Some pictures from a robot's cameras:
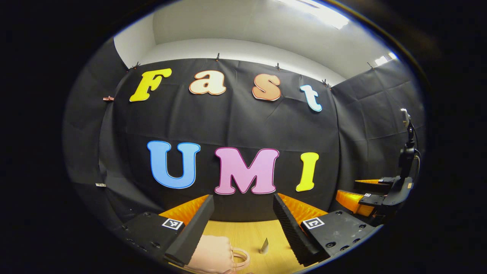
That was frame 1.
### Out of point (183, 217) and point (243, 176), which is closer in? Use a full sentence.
Comparing how far point (183, 217) and point (243, 176) are from the camera, the nearer is point (183, 217).

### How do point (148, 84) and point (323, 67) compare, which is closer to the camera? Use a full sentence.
Between point (148, 84) and point (323, 67), the lens is nearest to point (148, 84).

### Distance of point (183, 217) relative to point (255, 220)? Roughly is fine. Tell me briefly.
The distance from point (255, 220) to point (183, 217) is 73 cm.

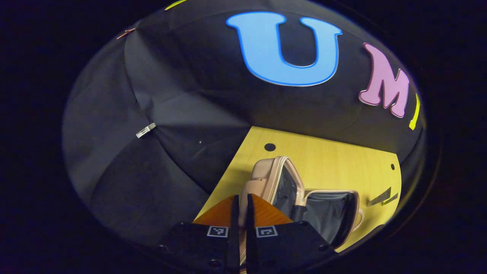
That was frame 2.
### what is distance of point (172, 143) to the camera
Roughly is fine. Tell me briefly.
The photo places point (172, 143) at a depth of 52 cm.

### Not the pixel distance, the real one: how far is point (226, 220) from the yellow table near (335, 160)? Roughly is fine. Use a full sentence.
The straight-line distance between point (226, 220) and the yellow table near (335, 160) is 47 cm.

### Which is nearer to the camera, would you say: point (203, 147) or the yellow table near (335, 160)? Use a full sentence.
From the camera's viewpoint, the closer of point (203, 147) and the yellow table near (335, 160) is the yellow table near (335, 160).

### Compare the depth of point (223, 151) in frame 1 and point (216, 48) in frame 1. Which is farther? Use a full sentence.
Given point (223, 151) in frame 1 and point (216, 48) in frame 1, the farther one from the lens is point (216, 48) in frame 1.

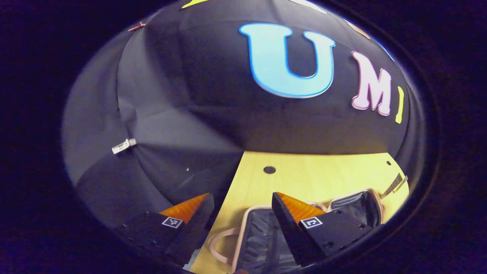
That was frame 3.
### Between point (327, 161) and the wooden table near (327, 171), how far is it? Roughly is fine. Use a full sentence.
The vector from the wooden table near (327, 171) to point (327, 161) has a length of 6 cm.

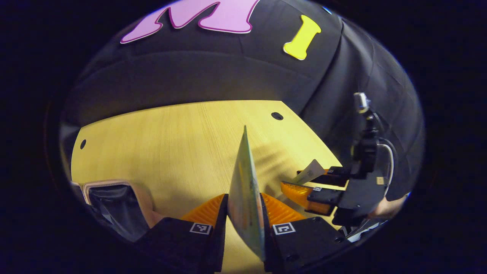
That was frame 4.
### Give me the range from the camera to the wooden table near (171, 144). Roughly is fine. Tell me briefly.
The depth of the wooden table near (171, 144) is 28 cm.

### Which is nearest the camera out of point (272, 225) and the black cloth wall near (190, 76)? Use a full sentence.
Between the black cloth wall near (190, 76) and point (272, 225), the nearer to the camera turns out to be point (272, 225).

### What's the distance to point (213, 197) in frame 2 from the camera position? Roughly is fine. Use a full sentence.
From where the picture was taken, point (213, 197) in frame 2 is about 34 cm away.

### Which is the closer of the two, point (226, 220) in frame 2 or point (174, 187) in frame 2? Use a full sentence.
Comparing point (226, 220) in frame 2 and point (174, 187) in frame 2, the smaller distance from the camera belongs to point (226, 220) in frame 2.

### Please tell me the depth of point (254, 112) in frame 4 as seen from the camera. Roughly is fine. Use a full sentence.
Relative to the camera, point (254, 112) in frame 4 sits at a depth of 47 cm.

